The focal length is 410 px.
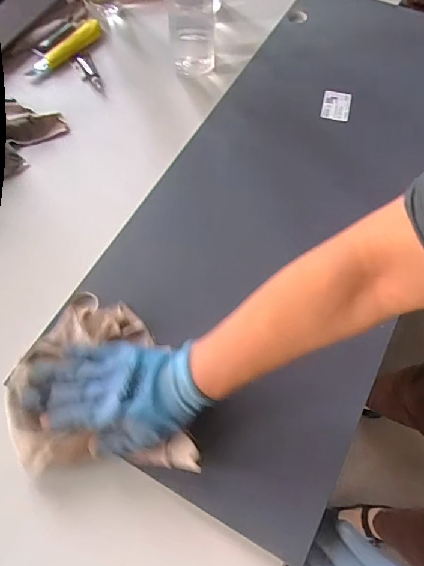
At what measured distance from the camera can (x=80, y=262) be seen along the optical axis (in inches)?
28.63

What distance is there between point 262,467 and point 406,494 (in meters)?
0.99

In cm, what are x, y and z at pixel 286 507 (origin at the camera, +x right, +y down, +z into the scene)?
(7.5, 22.6, 41.7)

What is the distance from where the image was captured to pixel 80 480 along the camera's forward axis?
1.427 ft

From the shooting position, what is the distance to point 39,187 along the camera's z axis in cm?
67.1

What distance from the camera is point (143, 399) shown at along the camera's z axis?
405 millimetres

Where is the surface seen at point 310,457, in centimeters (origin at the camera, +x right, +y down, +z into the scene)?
(10.3, 18.2, 43.2)

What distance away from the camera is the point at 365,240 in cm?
30.9

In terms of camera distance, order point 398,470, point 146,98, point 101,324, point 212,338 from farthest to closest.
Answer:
point 398,470 > point 146,98 > point 101,324 > point 212,338

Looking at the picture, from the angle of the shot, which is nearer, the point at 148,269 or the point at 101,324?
the point at 101,324

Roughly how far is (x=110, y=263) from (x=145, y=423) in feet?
1.11

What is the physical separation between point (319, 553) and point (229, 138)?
1.845 feet

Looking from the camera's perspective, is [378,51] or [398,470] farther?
[398,470]

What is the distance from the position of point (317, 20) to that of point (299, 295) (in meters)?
0.64

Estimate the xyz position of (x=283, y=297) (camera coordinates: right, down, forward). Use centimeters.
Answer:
(6.2, 1.3, 35.9)

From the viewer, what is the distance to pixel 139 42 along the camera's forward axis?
0.75 metres

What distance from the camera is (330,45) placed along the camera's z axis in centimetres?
72.3

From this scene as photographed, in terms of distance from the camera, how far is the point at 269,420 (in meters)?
0.44

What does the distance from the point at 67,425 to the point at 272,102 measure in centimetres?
55.5

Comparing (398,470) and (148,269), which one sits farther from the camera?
(398,470)

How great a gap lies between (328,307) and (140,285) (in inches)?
16.43

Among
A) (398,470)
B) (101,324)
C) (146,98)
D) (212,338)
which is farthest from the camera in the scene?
(398,470)

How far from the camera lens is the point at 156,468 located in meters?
0.42
